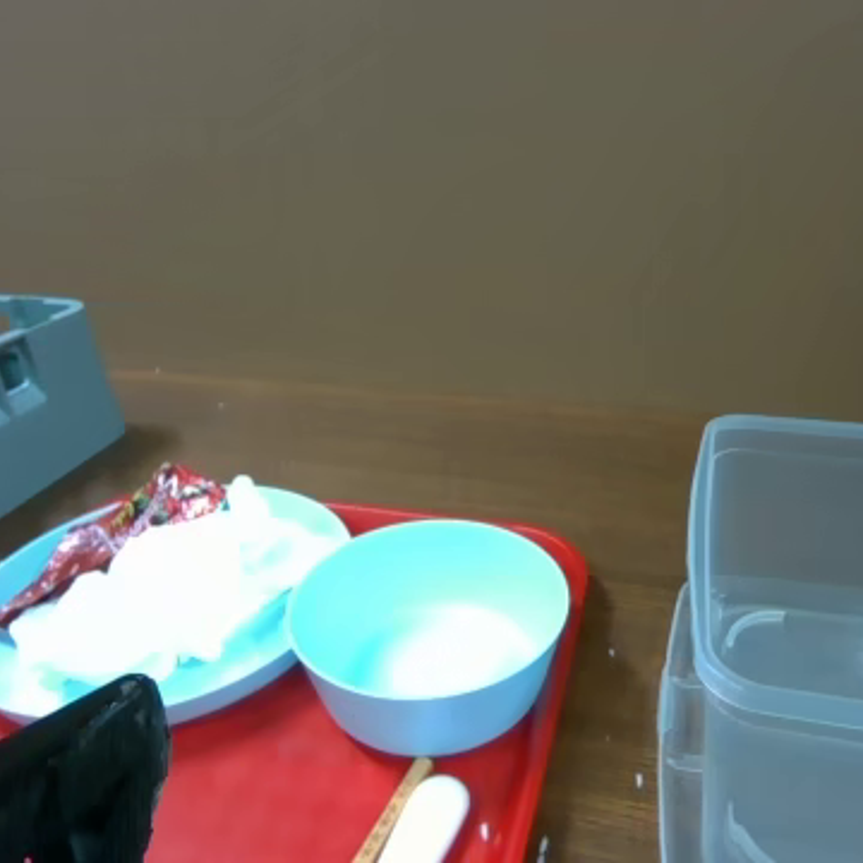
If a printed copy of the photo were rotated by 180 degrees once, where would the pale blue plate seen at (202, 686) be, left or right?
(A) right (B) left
(A)

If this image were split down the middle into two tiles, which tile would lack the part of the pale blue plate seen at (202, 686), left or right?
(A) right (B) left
(A)

